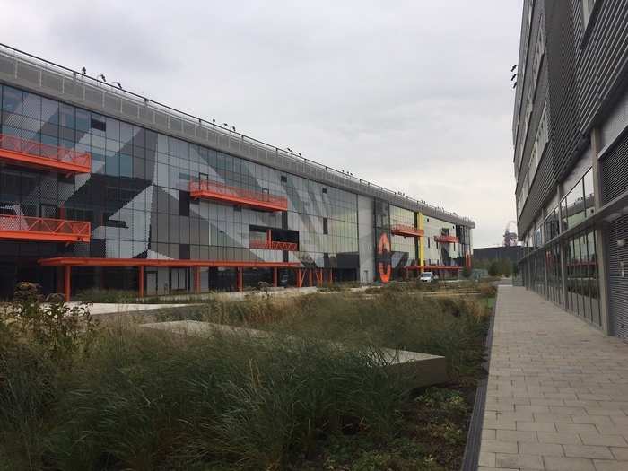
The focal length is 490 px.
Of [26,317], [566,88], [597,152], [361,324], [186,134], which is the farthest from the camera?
[186,134]

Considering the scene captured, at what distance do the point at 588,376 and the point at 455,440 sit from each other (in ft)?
12.3

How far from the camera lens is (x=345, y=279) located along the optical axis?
59438mm

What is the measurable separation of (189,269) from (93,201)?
957cm

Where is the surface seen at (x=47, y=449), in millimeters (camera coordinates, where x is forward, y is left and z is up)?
(4004, 2189, -1751)

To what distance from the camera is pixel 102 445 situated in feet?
13.0

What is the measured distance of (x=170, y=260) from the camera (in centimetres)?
3469

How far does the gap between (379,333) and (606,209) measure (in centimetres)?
480

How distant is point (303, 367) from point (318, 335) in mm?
1081

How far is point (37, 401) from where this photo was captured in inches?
182

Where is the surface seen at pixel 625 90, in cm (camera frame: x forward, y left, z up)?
(845, -539, 251)

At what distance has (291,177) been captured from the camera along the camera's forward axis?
170 ft

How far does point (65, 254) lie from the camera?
2925 centimetres

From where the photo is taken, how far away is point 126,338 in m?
5.44

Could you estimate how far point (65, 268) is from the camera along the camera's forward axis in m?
28.7

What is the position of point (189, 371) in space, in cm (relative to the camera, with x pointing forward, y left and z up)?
(447, 114, -125)

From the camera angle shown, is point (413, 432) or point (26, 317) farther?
point (26, 317)

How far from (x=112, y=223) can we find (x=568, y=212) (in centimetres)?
2689

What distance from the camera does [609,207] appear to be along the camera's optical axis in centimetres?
847

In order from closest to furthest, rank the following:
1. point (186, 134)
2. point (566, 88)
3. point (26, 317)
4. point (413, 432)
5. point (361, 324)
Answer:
point (413, 432), point (26, 317), point (361, 324), point (566, 88), point (186, 134)

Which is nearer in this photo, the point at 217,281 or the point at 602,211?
the point at 602,211

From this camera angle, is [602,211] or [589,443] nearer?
[589,443]

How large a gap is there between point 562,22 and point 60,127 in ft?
89.3
